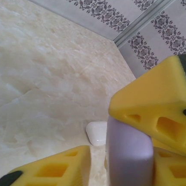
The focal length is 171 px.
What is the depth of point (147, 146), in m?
0.071
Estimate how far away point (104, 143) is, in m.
0.307
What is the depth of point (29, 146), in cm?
21.3
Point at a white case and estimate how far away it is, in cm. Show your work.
Pixel: (96, 133)
Opposite edges: (96, 121), (96, 146)
Size in the image = 146 - 121 = 25 px
Real size ≈ 4.3 cm
Distance = focal length · real size / size in the image = 171 · 4.3 / 25 = 29.4 cm
